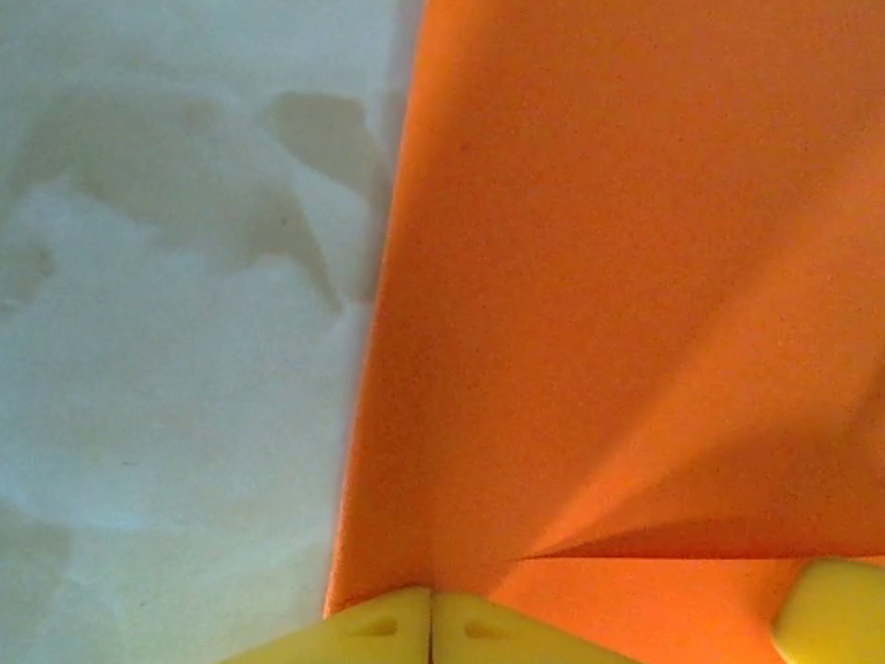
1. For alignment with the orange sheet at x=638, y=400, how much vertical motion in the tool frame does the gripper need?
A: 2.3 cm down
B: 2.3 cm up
B
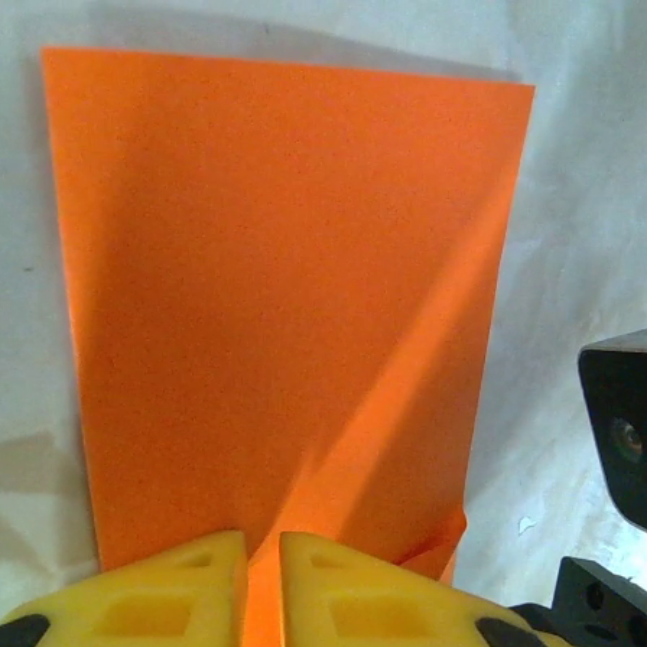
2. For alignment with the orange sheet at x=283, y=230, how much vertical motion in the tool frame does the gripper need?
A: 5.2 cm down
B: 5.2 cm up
B
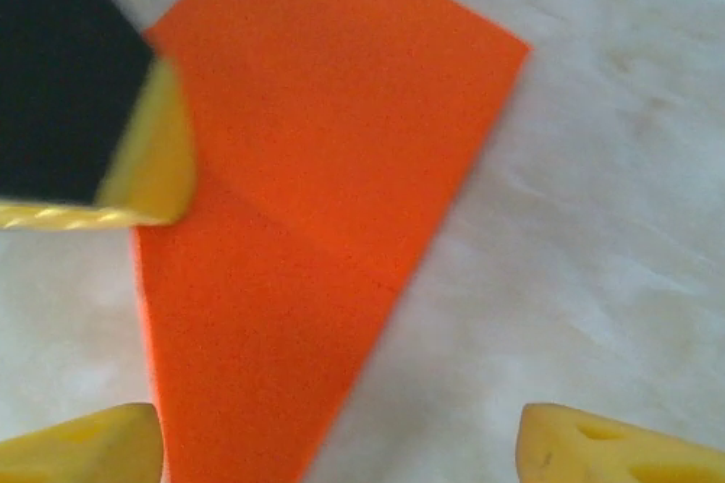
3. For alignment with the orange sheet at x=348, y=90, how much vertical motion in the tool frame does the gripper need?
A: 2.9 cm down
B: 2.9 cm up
B
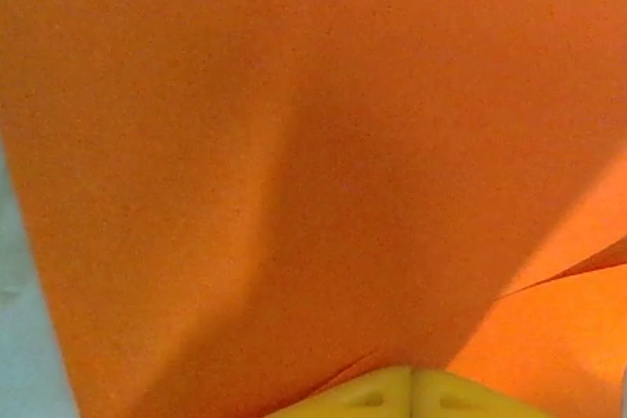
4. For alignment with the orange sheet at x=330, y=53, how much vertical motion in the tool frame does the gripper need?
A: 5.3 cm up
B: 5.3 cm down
A
